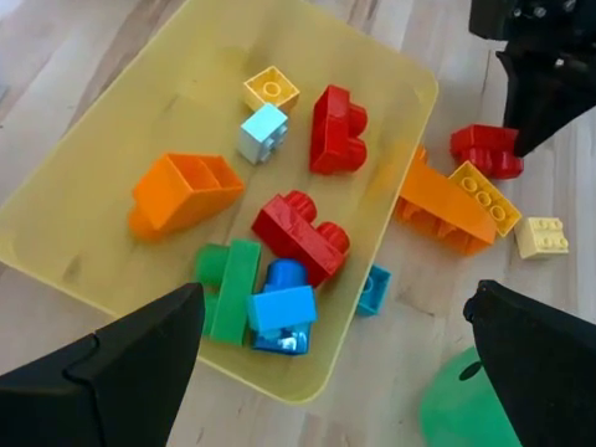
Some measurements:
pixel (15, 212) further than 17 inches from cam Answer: No
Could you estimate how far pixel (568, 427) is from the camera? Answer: 2.8 inches, roughly.
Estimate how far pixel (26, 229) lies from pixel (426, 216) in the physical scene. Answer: They're about 11.1 inches apart.
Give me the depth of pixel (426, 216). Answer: Roughly 12.4 inches.
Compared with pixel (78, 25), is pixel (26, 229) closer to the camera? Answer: Yes
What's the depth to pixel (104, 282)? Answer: 10.1 inches or so.
